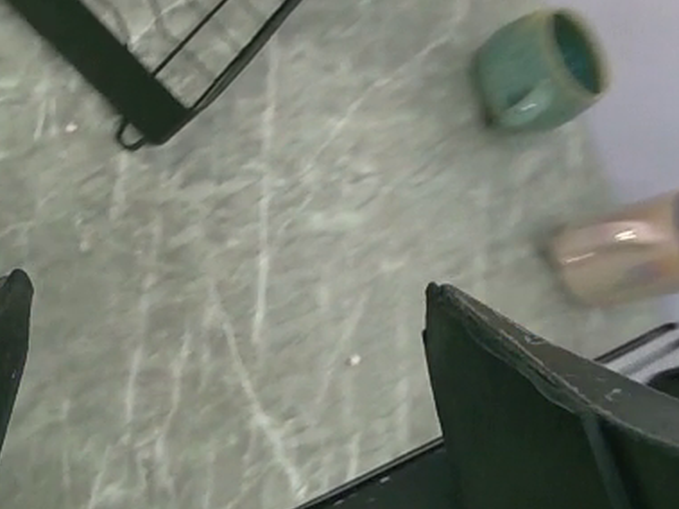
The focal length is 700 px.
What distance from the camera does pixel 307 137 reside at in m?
0.519

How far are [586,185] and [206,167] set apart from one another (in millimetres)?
462

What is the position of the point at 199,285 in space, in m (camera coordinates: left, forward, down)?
(0.087, 0.431, 0.019)

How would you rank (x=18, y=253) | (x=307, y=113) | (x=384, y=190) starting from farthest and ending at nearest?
(x=384, y=190), (x=307, y=113), (x=18, y=253)

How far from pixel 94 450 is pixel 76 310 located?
75 mm

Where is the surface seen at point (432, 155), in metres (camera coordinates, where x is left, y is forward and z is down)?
(-0.078, 0.609, -0.086)

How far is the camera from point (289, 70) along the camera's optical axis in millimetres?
524

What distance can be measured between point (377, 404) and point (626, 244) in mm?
263

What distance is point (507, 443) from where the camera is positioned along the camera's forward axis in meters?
0.105

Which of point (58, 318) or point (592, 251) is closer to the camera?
point (58, 318)

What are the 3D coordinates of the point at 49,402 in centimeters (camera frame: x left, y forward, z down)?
(15.2, 35.5, 7.8)

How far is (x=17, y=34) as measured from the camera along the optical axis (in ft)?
1.270

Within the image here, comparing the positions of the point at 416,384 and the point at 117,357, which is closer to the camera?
the point at 117,357

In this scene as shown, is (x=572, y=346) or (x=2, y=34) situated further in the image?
(x=572, y=346)

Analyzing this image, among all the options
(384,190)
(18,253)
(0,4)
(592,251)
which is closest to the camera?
(18,253)

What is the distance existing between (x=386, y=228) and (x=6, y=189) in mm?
286

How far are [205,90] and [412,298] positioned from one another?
22.2 cm

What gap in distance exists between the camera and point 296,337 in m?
0.469

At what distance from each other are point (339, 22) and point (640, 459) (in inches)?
21.53

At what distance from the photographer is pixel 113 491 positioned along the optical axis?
1.207 feet

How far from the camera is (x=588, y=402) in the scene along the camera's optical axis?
0.089 meters

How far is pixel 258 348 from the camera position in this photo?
0.448m

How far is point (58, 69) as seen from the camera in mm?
400
